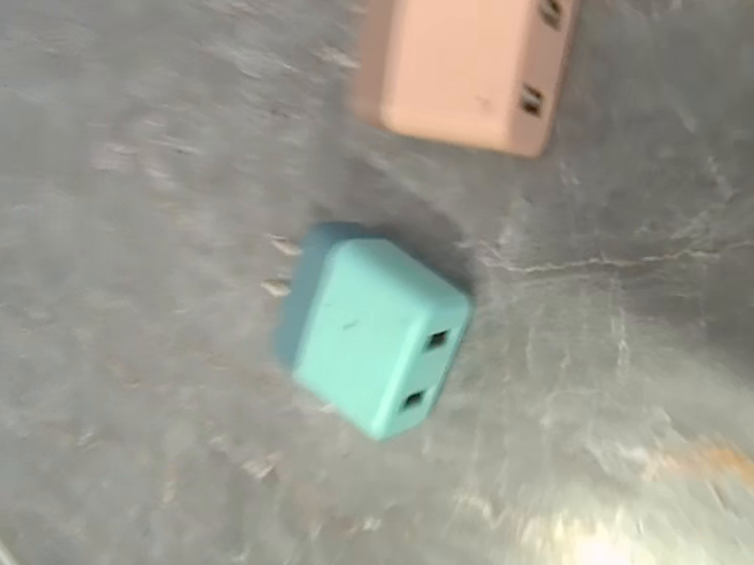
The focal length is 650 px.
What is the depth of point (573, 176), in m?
0.157
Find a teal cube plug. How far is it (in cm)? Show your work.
Pixel: (373, 318)
Edges: (294, 279), (442, 381)
Size in pixels = √((442 − 294)² + (381 − 279)²) = 180 px
Real size ≈ 4.8 cm
Distance = focal length × real size / size in pixels = 650 × 4.8 / 180 = 17.3 cm
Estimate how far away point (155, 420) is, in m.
0.272
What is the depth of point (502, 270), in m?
0.171
